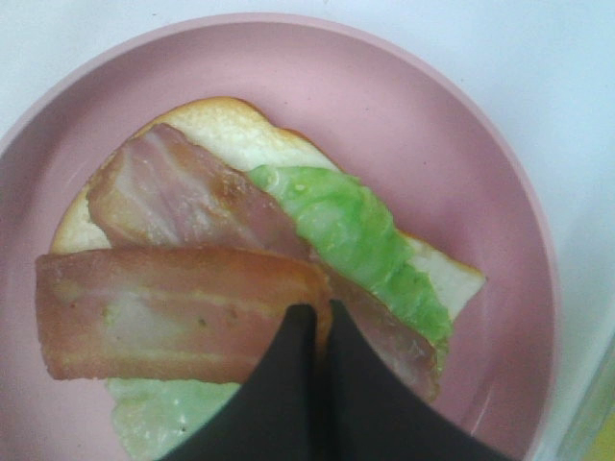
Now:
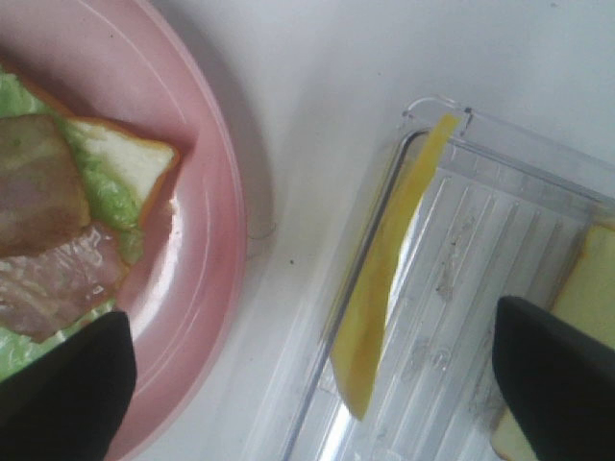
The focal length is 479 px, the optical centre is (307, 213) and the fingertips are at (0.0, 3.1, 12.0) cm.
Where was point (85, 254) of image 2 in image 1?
[402, 369]
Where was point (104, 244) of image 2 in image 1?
[422, 361]
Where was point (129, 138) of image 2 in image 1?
[449, 260]
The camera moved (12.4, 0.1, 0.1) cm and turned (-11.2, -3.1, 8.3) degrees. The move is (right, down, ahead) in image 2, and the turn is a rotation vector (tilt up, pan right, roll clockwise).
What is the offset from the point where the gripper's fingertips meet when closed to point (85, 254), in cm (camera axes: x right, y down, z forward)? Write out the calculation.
Match in image 1: (402, 369)
Lens distortion: small
Corrected for the turn = (402, 369) rotated by (11.2, 3.1, -8.3) degrees = (439, 256)
Parallax in x = 439 − 85 = 354 px
Pixels from centre = 439 − 307 = 132 px
Depth = (focal length × move right − pixels from centre × move ahead) ÷ parallax = (479 × 12.4 − 132 × 0.1) ÷ 354 = (5939.6 − 13.2) ÷ 354 = 5926.4 ÷ 354 = 16.7 cm
Right of the camera = (x − centre x) × depth ÷ focal length = (85 − 307) × 16.7 ÷ 479 = -7.7 cm
Down from the camera = (y − centre y) × depth ÷ focal length = (254 − 213) × 16.7 ÷ 479 = 1.4 cm
From the fingertips = (right, down, depth) − fingertips = (-7.7, 1.4, 16.7) − (0.0, 3.1, 12.0) = (-7.7, -1.7, 4.7) cm
Is that point where the fingertips would close? no
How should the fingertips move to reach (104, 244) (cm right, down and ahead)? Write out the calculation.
Match in image 1: (422, 361)
Lens distortion: small
Corrected for the turn = (422, 361) rotated by (11.2, 3.1, -8.3) degrees = (458, 246)
Parallax in x = 458 − 104 = 354 px
Pixels from centre = 458 − 307 = 151 px
Depth = (focal length × move right − pixels from centre × move ahead) ÷ parallax = (479 × 12.4 − 151 × 0.1) ÷ 354 = (5939.6 − 15.1) ÷ 354 = 5924.5 ÷ 354 = 16.7 cm
Right of the camera = (x − centre x) × depth ÷ focal length = (104 − 307) × 16.7 ÷ 479 = -7.1 cm
Down from the camera = (y − centre y) × depth ÷ focal length = (244 − 213) × 16.7 ÷ 479 = 1.1 cm
From the fingertips = (right, down, depth) − fingertips = (-7.1, 1.1, 16.7) − (0.0, 3.1, 12.0) = (-7.1, -2.0, 4.7) cm
Is that point where the fingertips would close? no
